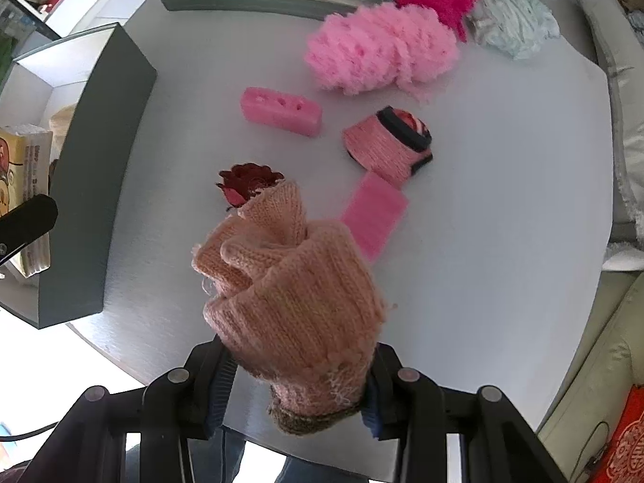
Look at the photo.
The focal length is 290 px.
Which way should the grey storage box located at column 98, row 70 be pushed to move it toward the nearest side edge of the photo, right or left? Left
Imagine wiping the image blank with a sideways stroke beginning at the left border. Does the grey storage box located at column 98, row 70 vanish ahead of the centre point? Yes
